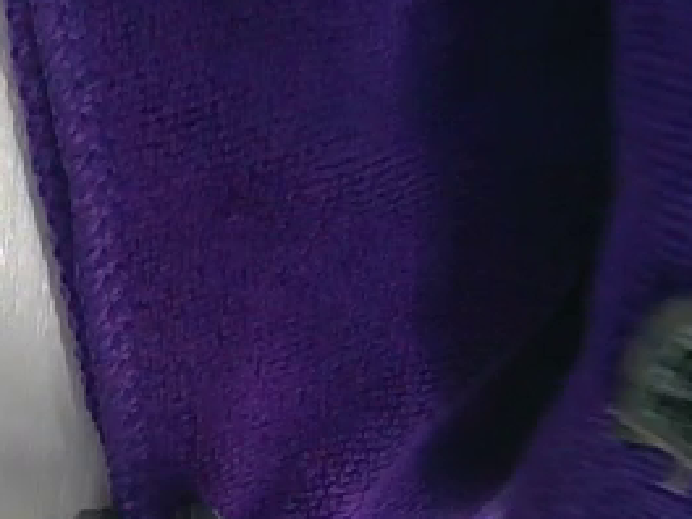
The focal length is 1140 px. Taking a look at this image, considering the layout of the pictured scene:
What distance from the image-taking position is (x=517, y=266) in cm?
16.6

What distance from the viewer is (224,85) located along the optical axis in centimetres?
13.0

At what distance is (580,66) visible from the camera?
0.16 meters

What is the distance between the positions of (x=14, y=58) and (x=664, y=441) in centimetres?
7.4

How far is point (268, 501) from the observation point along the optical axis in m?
0.15

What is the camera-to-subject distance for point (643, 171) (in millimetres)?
115

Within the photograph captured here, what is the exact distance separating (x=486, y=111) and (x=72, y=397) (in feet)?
0.22

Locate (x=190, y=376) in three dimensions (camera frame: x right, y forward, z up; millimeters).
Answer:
(-20, 139, -14)

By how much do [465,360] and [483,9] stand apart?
0.158ft

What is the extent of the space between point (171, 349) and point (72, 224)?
2.1 centimetres

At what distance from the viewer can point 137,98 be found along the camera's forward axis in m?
0.12

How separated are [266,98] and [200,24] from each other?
13 mm

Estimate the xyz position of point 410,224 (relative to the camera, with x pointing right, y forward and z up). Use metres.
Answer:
(0.008, 0.154, 0.004)

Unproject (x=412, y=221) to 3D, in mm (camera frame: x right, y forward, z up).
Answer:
(8, 154, 5)

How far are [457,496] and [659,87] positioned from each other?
82mm

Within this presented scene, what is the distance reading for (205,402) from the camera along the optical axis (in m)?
0.14

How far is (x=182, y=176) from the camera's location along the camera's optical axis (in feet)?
0.42

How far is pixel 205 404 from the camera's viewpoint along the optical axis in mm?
141
